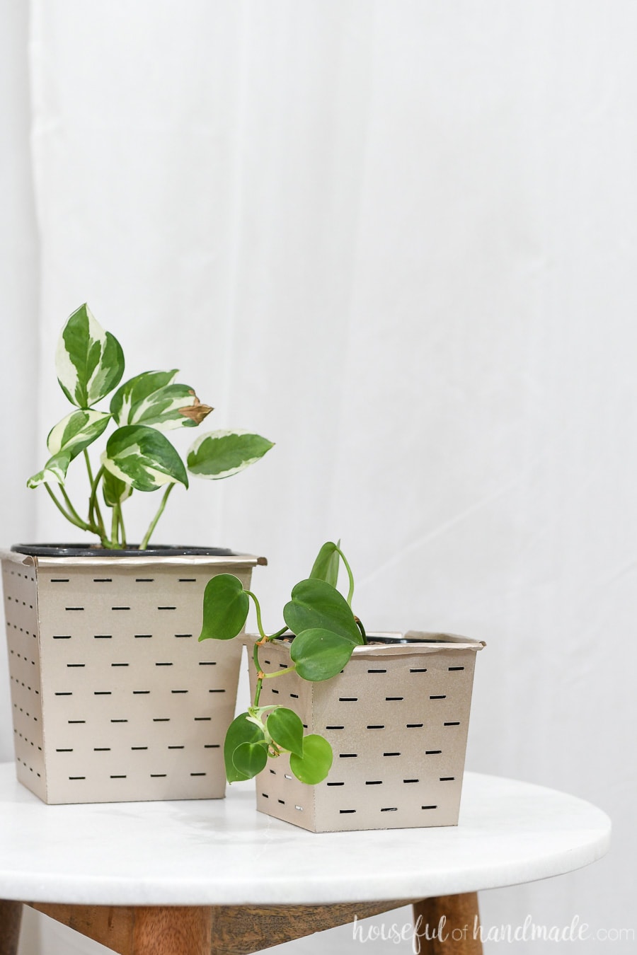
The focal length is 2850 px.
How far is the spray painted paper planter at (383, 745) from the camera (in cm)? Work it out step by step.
Edge pixels: (261, 699), (472, 699)
Real span: about 13.1 cm
Apparent span = 472 - 261 = 211 px
Distance = focal length * real span / apparent span = 2850 * 13.1 / 211 = 176.9 cm
